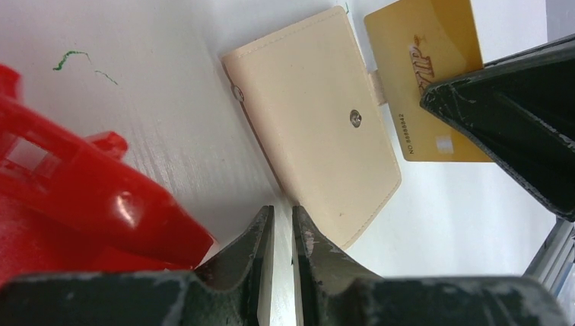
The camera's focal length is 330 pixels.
pixel (x=189, y=64) or the gold credit card located at (x=427, y=71) in front: pixel (x=189, y=64)
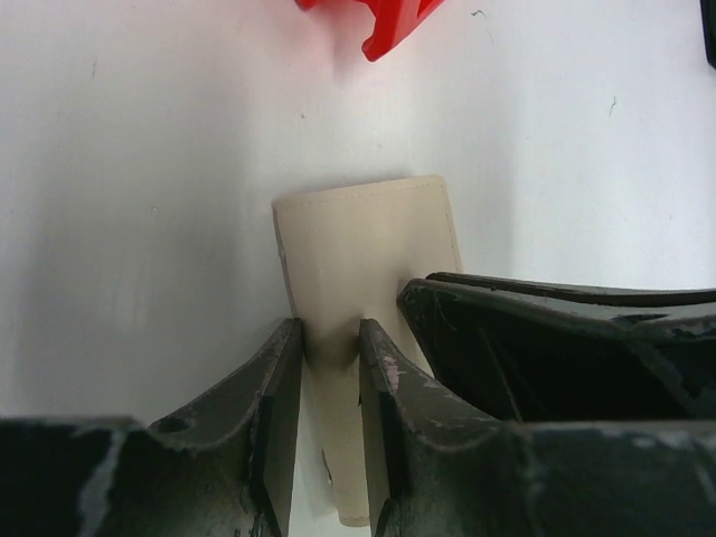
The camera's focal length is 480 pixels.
the card holder located at (x=368, y=235) or pixel (x=694, y=304) in front: pixel (x=694, y=304)
